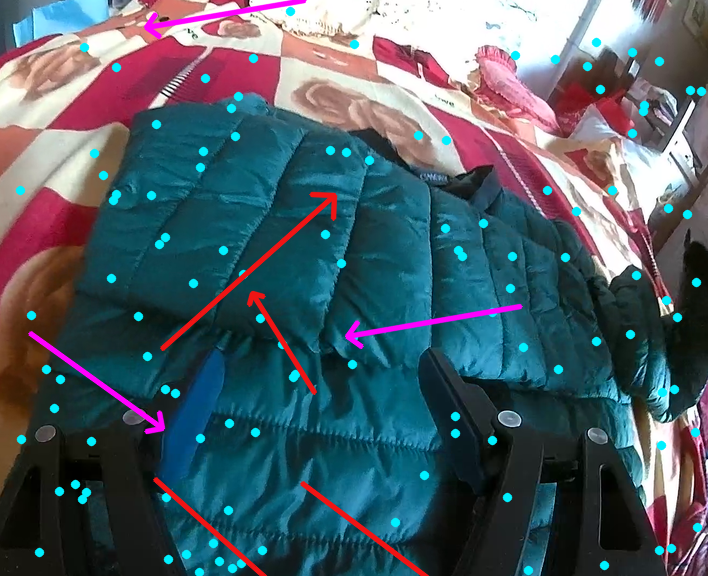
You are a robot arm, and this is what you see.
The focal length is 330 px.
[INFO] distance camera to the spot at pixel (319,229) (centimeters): 17
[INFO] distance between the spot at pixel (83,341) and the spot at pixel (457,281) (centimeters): 20
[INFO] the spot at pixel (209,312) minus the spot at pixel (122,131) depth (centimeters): -9
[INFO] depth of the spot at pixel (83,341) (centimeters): 12
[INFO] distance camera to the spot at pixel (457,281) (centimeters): 18
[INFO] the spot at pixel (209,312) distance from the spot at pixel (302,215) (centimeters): 7
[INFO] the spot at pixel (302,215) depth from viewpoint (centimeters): 17
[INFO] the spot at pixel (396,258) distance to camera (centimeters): 17
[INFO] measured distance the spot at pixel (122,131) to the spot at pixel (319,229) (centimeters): 24
